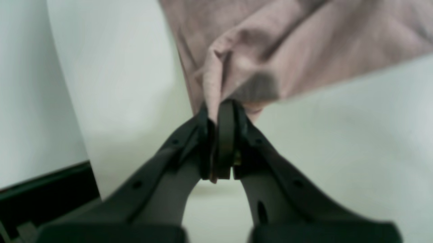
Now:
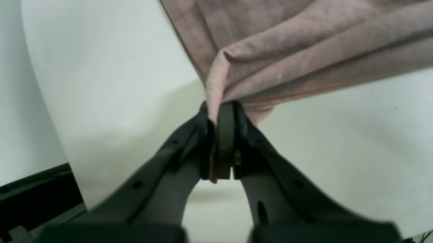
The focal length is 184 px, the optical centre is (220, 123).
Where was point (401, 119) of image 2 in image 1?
[411, 145]
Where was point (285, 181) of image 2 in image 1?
on the gripper
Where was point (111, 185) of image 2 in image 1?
hidden
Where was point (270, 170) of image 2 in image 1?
on the gripper
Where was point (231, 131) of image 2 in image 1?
on the gripper
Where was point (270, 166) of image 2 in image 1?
on the gripper
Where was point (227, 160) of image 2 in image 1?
on the gripper
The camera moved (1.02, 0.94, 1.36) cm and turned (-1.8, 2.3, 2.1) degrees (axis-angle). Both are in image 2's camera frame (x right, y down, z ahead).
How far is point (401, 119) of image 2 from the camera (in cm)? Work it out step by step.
Match in image 1: (411, 145)
Lens distortion: too large to triangulate
Estimated depth ≈ 12.7 cm
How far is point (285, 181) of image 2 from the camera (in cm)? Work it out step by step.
Match in image 1: it moves with the camera, so can't triangulate
Estimated depth ≈ 6.3 cm
